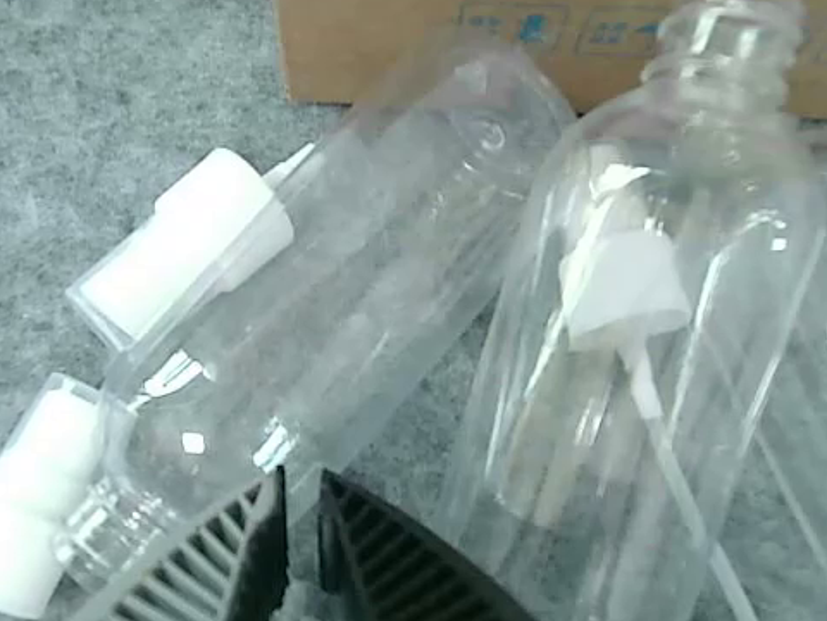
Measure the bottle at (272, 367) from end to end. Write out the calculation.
Real size ~ 13.4 cm
Edge pixels: (75, 577), (543, 80)
Size in pixels = sqrt((543 - 75)**2 + (577 - 80)**2) = 683 px
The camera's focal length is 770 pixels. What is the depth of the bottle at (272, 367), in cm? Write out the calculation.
Depth = focal length * real size / size in pixels = 770 * 13.4 / 683 = 15.1 cm
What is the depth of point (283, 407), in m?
0.158
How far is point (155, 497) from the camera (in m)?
0.148
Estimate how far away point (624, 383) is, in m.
0.159
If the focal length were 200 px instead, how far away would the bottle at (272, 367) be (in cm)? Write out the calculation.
Depth = focal length * real size / size in pixels = 200 * 13.4 / 683 = 3.9 cm
